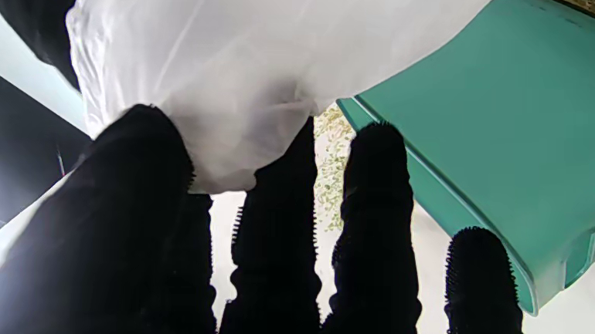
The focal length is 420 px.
Prompt: How far does the camera sit from the bin located at 552,146? A rough figure will do. Don't use digits.
Response: twenty-six centimetres

Prompt: Estimate depth: the surface at 49,162. A rough figure will do. Don't use digits.
Response: three hundred seven centimetres

Prompt: distance from the surface at 124,54 to the surface at 76,190? A rough figure will do. Don't use digits.
Response: six centimetres

Prompt: The surface at 206,92 or the surface at 332,190: which one is nearer the camera?
Response: the surface at 206,92

